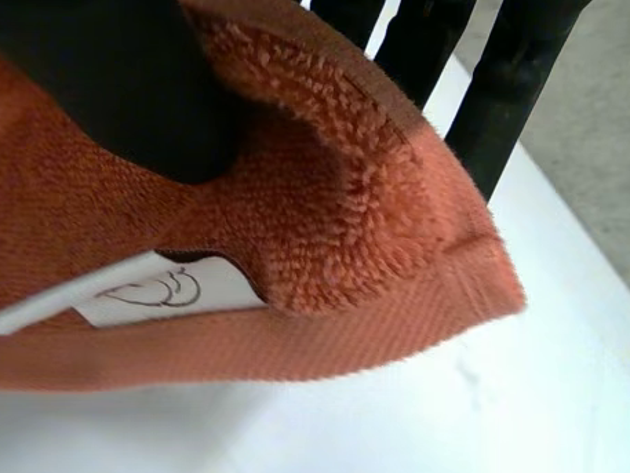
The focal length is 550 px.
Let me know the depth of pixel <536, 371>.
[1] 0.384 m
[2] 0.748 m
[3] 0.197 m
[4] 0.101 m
1
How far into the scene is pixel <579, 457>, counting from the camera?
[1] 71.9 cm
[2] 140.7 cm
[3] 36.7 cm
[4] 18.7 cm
3
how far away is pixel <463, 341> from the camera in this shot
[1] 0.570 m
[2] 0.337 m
2
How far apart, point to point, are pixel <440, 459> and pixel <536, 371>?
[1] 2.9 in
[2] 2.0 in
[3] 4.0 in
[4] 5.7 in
4
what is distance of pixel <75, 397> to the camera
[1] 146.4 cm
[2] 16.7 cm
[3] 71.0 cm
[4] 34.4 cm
2
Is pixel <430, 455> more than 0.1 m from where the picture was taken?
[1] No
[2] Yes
2
